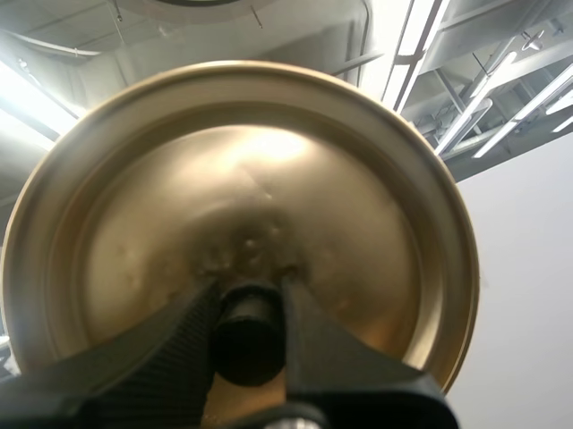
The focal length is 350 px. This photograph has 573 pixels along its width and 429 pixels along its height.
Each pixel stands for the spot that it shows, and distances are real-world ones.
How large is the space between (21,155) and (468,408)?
2.478 m

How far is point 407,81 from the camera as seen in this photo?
2165 mm

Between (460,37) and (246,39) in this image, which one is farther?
(460,37)

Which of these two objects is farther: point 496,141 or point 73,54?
point 496,141

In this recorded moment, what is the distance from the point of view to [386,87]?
2218 millimetres

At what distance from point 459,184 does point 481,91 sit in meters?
3.384

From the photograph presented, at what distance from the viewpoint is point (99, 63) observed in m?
1.747

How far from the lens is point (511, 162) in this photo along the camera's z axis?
0.454 metres

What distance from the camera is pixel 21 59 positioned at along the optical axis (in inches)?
67.00

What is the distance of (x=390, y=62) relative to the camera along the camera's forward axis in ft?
6.795

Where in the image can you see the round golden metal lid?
(269, 179)

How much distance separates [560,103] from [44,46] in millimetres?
4648

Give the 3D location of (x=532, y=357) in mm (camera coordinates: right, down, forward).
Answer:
(284, 172, 409)

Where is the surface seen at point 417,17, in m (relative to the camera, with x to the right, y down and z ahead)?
(0.586, -0.923, 1.619)

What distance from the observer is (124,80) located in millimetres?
1743

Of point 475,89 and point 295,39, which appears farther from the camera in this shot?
point 475,89

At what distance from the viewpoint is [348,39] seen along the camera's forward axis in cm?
184.0

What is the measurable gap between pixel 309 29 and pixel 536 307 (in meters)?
1.681
